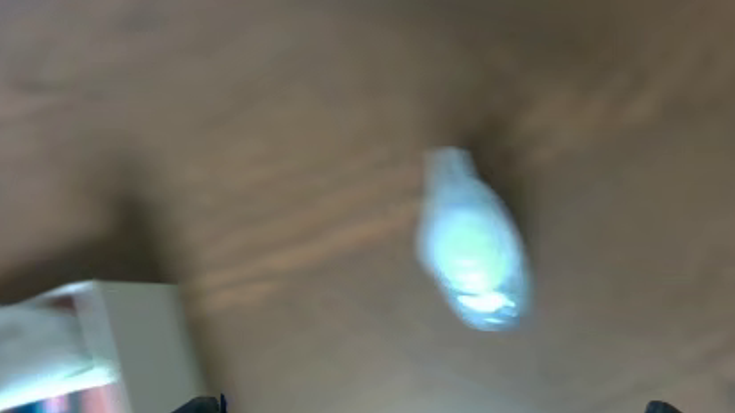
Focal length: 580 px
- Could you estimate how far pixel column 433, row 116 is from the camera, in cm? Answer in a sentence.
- The camera sees pixel column 433, row 116 at a depth of 41.5 centimetres.
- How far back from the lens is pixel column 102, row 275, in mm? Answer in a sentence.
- Pixel column 102, row 275 has a depth from the camera of 461 millimetres.
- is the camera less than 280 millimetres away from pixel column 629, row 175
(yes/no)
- No
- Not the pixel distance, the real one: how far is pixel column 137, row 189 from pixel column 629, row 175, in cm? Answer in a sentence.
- The distance from pixel column 137, row 189 to pixel column 629, row 175 is 36.3 centimetres.
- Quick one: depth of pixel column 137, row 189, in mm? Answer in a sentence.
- Pixel column 137, row 189 is at a depth of 466 millimetres.
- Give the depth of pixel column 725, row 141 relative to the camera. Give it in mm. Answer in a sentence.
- The range from the camera to pixel column 725, row 141 is 362 millimetres.
